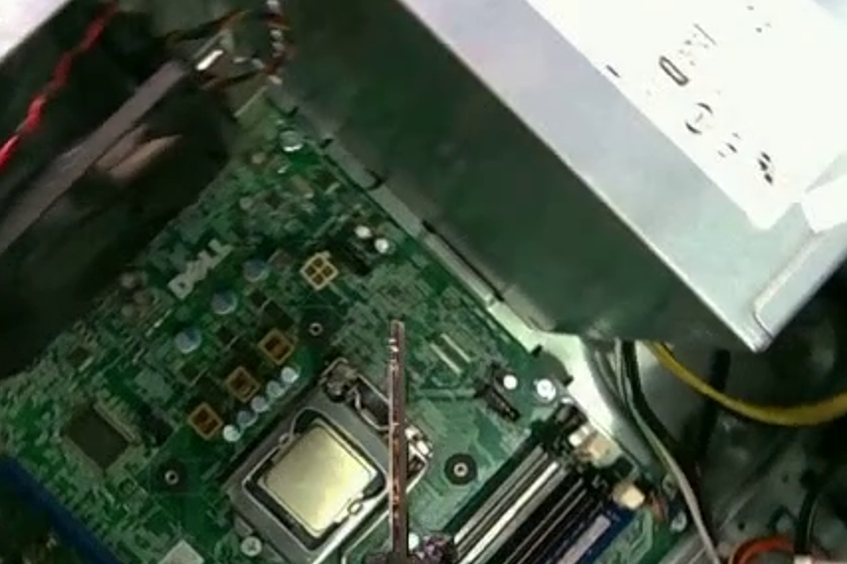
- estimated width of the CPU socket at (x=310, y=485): 5.7 cm
